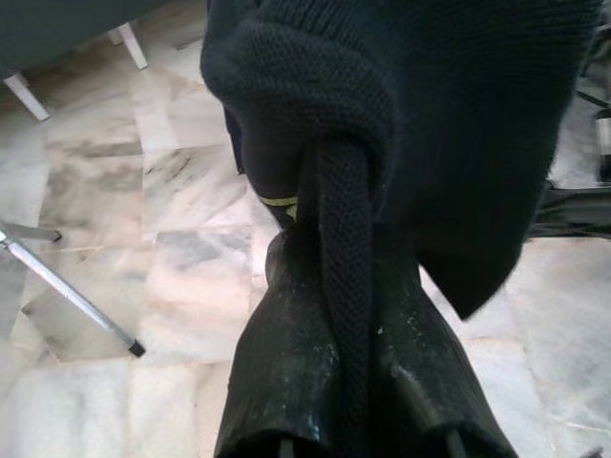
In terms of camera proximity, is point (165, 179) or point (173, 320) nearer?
point (173, 320)

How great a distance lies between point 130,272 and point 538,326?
972mm

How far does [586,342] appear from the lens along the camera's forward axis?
823 mm

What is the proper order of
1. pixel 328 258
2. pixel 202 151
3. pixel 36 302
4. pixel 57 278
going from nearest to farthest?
1. pixel 328 258
2. pixel 57 278
3. pixel 36 302
4. pixel 202 151

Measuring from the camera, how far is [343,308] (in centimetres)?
5.9

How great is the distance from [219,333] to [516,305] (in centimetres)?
67.7

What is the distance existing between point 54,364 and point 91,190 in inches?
20.00

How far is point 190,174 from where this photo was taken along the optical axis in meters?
1.13

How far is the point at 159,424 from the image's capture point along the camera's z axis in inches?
30.67

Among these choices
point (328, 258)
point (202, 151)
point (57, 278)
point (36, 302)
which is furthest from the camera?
point (202, 151)

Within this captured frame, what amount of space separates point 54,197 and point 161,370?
0.66m

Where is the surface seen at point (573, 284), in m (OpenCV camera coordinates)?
(0.622, 0.122, 0.888)

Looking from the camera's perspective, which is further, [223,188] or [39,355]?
[223,188]

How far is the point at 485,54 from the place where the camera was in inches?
2.93

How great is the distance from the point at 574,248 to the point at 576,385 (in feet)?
1.07

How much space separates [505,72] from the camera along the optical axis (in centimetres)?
7.6

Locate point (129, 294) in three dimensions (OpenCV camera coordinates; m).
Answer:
(-0.428, 0.152, 0.936)

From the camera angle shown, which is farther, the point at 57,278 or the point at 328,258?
the point at 57,278

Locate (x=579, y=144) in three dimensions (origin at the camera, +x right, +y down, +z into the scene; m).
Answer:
(0.756, -0.242, 1.050)

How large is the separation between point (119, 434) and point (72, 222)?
0.60 m

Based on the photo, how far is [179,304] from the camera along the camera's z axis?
0.91 m

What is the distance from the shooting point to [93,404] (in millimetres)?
812

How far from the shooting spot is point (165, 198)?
1.09 m
